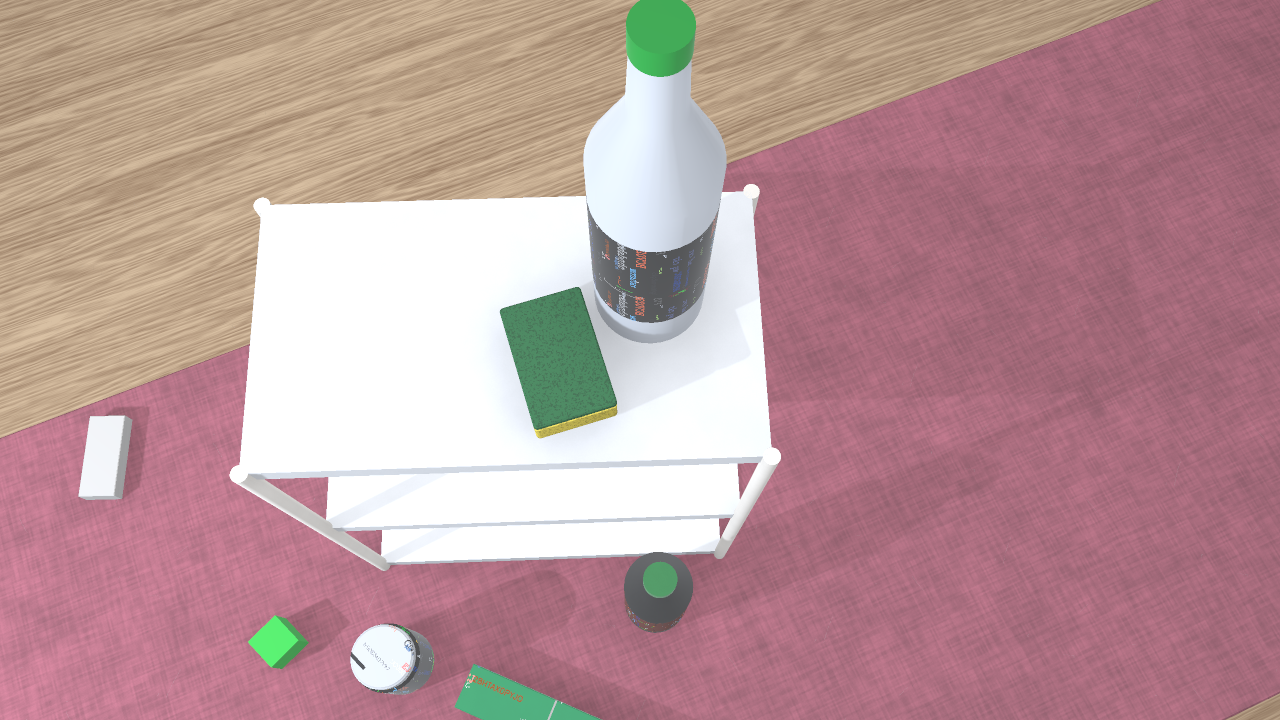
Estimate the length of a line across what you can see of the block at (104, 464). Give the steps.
Actual size ≈ 8.9 cm
Edges: (99, 499), (111, 416)
Size in pixels = √((111 - 99)² + (499 - 416)²) = 84 px
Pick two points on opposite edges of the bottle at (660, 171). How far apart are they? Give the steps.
Actual size ≈ 7.3 cm
Edges: (584, 171), (725, 171)
Size in pixels = 725 - 584 = 141 px
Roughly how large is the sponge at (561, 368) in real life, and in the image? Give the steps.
Actual size ≈ 9.0 cm
Edges: (540, 297), (578, 426)
Size in pixels = √((578 - 540)² + (426 - 297)²) = 134 px
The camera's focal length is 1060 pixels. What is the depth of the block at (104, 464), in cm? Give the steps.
Distance from the camera = focal length · actual size / size in pixels = 1060 · 8.9 / 84 = 112.3 cm
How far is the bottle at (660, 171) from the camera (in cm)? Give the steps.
Distance from the camera = focal length · actual size / size in pixels = 1060 · 7.3 / 141 = 54.9 cm
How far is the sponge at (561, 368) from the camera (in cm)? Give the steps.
Distance from the camera = focal length · actual size / size in pixels = 1060 · 9.0 / 134 = 71.2 cm
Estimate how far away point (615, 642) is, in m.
1.087
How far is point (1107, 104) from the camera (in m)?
1.295
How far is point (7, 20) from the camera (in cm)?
223.3
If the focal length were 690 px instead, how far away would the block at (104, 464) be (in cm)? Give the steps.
Distance from the camera = focal length · actual size / size in pixels = 690 · 8.9 / 84 = 73.1 cm
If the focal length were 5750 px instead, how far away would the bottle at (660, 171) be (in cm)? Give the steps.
Distance from the camera = focal length · actual size / size in pixels = 5750 · 7.3 / 141 = 297.7 cm
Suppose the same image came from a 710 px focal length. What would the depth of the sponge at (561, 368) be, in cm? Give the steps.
Distance from the camera = focal length · actual size / size in pixels = 710 · 9.0 / 134 = 47.7 cm
